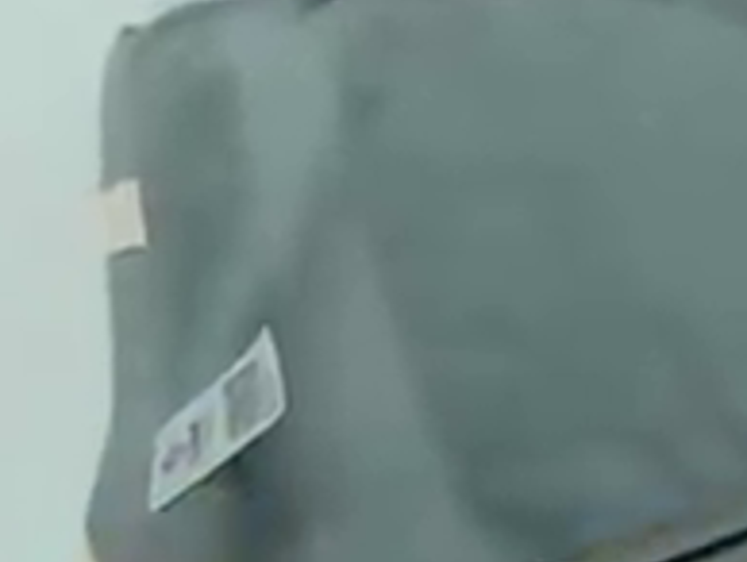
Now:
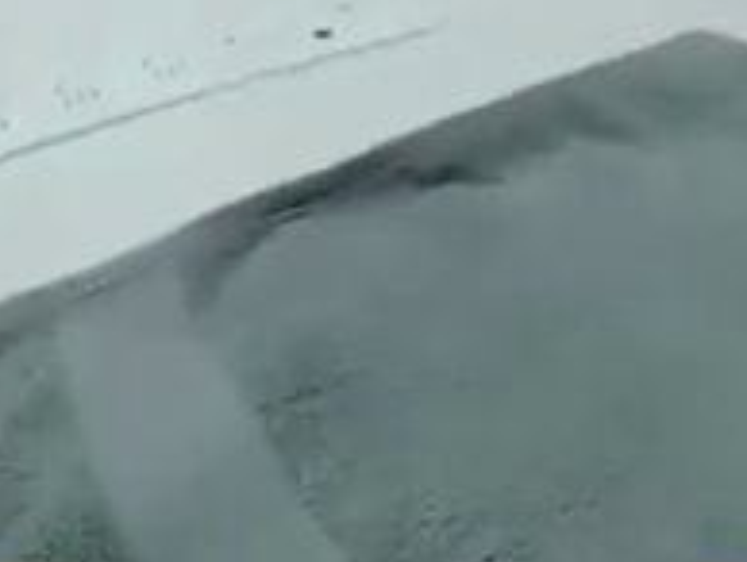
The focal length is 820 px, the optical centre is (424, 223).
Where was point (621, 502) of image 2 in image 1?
[645, 181]
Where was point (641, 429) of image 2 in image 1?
[665, 154]
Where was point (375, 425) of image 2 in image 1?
[509, 127]
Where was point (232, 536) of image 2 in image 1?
[421, 161]
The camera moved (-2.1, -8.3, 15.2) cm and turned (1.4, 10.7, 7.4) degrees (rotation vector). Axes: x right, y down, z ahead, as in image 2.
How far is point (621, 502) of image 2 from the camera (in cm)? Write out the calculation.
Same point in image 1: (645, 181)
Lens distortion: too large to triangulate
Estimated depth ≈ 18.4 cm
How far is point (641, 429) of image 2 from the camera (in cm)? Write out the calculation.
Same point in image 1: (665, 154)
Lens distortion: too large to triangulate
Estimated depth ≈ 20.3 cm
